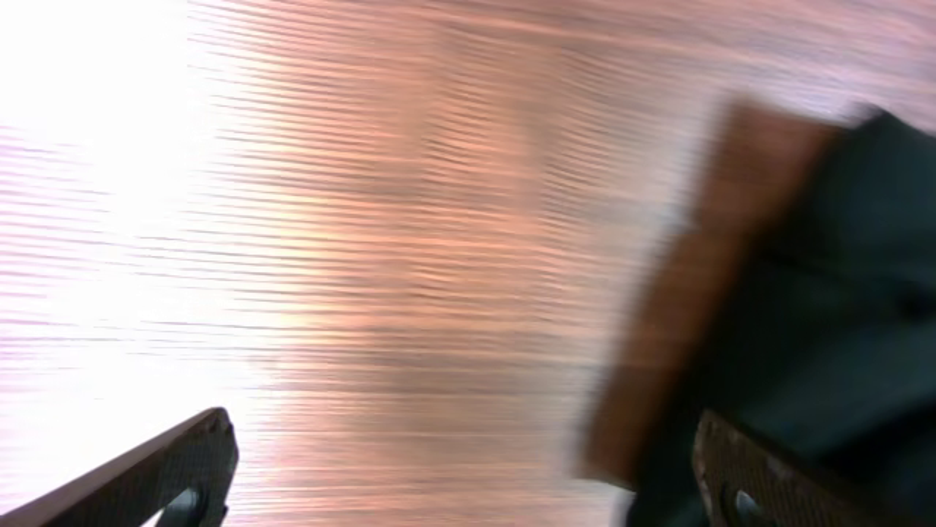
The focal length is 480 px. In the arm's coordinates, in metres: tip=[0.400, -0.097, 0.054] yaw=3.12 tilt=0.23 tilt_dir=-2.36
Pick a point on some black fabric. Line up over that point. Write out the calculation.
Black fabric: at (813, 368)
Spot straight below the gripper: (434, 312)
Offset right in the picture ≈ 0.133 m
Offset up in the picture ≈ -0.022 m
Picture right, in the arm's axes = (cos(yaw), sin(yaw)) = (cos(3.12), sin(3.12)) = (-1.000, 0.022)
Picture up, in the arm's axes = (-sin(yaw), cos(yaw)) = (-0.022, -1.000)
Move = offset right × picture right + offset up × picture up = 0.133 × (-1.000, 0.022) + (-0.022) × (-0.022, -1.000) = (-0.133, 0.025) m
Target = tip + move = (0.400, -0.097) + (-0.133, 0.025) = (0.267, -0.072) m
Length of the move = √((-0.133)² + 0.025²) = 0.135 m
Already lined up (within 0.02 m)? 0.135 ≥ 0.02, so no
